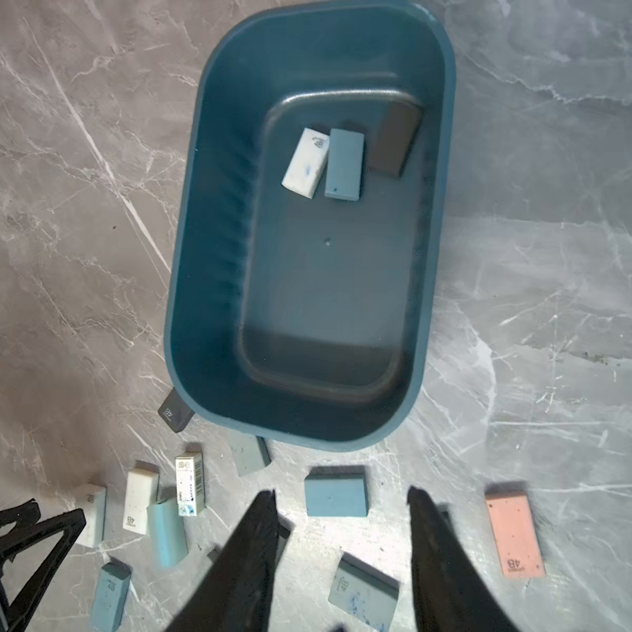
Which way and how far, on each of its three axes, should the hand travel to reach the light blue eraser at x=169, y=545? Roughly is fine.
left 14 cm, down 19 cm and forward 11 cm

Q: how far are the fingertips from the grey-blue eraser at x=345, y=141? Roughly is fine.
approx. 23 cm

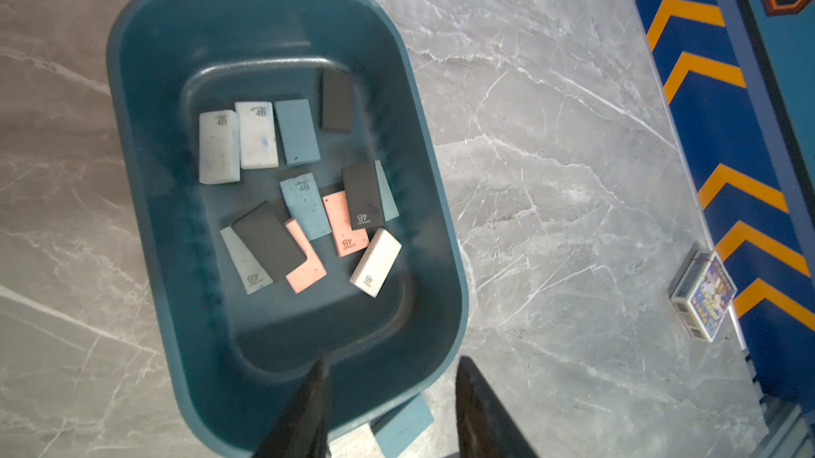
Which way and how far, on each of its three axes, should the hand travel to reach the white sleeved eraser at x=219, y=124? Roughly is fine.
left 12 cm, up 4 cm and forward 14 cm

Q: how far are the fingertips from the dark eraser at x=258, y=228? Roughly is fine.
approx. 13 cm

